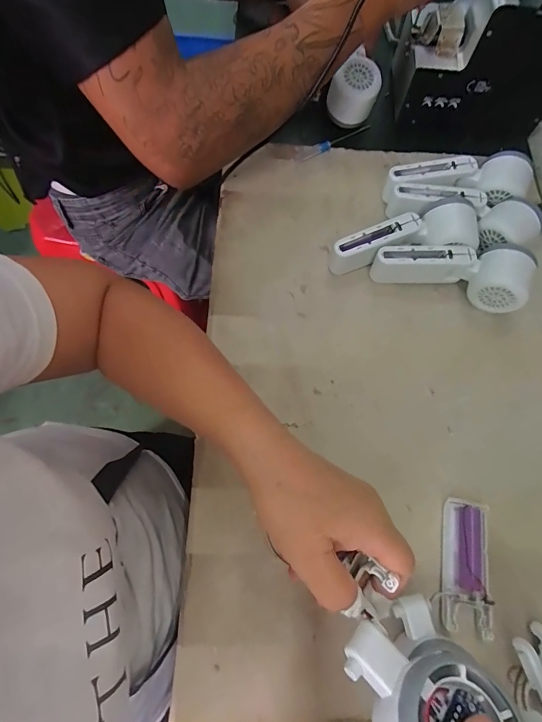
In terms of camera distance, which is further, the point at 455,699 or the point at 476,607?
the point at 476,607

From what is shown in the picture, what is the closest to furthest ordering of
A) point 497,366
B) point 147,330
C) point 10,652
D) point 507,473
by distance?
1. point 10,652
2. point 147,330
3. point 507,473
4. point 497,366

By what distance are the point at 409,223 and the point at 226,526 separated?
1.172 feet

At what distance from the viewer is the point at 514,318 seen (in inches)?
16.82

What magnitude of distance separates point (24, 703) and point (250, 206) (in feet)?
1.488

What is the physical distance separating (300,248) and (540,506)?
0.358 meters

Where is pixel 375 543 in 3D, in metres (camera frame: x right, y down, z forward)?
(0.059, 0.103, 0.216)

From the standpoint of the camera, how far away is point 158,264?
62.6 cm

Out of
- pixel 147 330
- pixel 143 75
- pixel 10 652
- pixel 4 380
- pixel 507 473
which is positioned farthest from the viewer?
pixel 507 473

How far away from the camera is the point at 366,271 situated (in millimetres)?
439

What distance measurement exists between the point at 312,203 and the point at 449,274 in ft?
0.597

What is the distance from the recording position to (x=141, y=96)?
324 millimetres

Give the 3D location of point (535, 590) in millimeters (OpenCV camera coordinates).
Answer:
(232, 202, 336)

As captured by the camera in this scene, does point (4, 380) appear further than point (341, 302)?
No

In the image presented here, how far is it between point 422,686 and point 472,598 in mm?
174

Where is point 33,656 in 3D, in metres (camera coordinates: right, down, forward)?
(-0.116, 0.145, 0.189)

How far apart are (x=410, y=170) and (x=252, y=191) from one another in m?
0.187

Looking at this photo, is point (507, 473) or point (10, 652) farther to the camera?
point (507, 473)

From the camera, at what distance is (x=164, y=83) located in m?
0.317

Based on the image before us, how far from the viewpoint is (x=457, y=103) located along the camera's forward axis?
1.530ft

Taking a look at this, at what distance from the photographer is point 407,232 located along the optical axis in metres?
0.407

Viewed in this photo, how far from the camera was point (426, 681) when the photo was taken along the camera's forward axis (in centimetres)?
18.3

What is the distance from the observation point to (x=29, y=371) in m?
0.239
